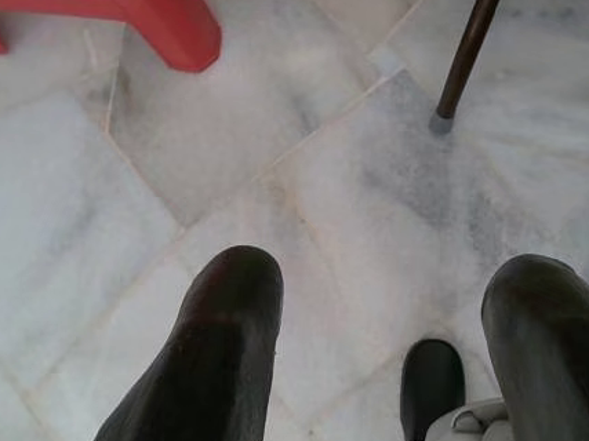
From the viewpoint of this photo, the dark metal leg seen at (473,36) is 0.546 m away.
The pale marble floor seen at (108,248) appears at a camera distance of 0.723 m.
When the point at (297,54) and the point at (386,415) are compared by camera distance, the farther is the point at (297,54).
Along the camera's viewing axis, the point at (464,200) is 0.653 m out.
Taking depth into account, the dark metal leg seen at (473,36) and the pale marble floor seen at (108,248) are 0.495 m apart.
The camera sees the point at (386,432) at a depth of 0.620 m.
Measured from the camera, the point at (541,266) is 0.093 m away.
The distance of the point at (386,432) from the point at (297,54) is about 0.475 m.
